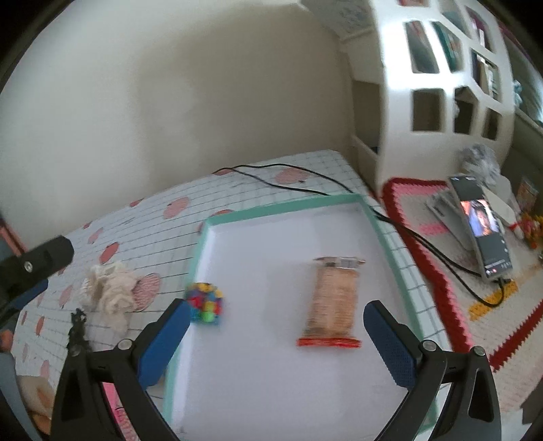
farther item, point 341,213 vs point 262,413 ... point 341,213
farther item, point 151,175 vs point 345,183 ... point 151,175
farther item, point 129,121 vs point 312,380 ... point 129,121
